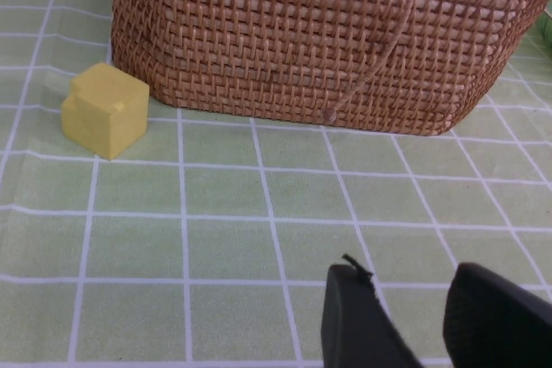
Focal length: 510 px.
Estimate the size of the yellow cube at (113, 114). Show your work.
True size ~ 5.0 cm
Edges: (70, 92), (145, 131)
Apparent size = sqrt((145 - 70)**2 + (131 - 92)**2) = 85 px
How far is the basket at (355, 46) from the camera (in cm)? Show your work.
True size ~ 25.5 cm
Edges: (112, 50), (514, 50)
Apparent size = 514 - 112 = 402 px
Depth = focal length * true size / apparent size = 510 * 25.5 / 402 = 32.4 cm
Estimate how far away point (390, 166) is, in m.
0.321
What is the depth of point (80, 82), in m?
0.274
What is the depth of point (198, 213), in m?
0.269
